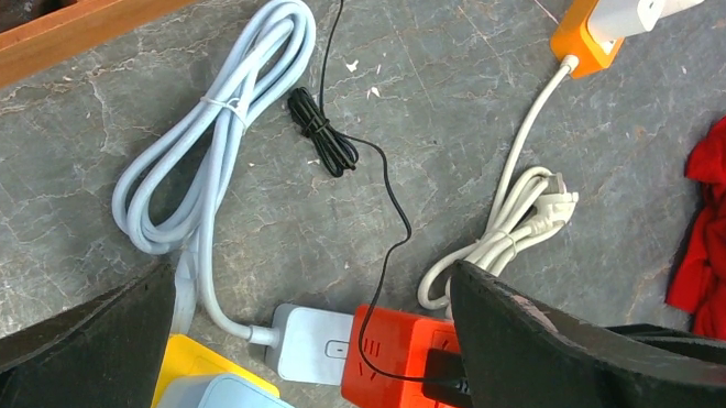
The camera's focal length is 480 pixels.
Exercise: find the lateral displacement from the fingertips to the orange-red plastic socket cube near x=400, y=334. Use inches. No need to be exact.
right by 2 inches
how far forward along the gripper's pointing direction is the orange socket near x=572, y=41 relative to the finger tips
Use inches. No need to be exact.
12 inches
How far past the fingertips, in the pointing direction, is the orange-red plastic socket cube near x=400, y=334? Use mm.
31 millimetres
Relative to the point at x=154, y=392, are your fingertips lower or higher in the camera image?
higher
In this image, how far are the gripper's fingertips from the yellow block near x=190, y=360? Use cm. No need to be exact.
8 centimetres
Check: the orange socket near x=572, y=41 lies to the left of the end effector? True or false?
false
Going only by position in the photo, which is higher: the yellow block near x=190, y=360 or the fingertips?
the fingertips
